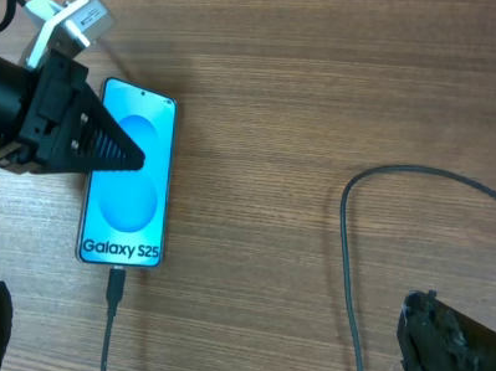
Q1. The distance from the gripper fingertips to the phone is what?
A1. 23.5 cm

